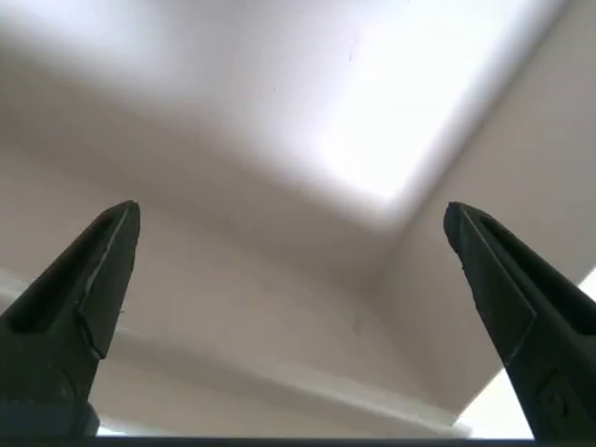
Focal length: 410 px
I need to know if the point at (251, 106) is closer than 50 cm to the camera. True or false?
True
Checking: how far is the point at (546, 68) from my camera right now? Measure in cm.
The camera is 25.0 cm from the point at (546, 68).
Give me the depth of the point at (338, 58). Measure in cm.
Somewhere near 26.3 cm.
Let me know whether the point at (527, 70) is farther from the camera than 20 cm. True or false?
True
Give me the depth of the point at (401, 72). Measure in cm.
About 27.3 cm.
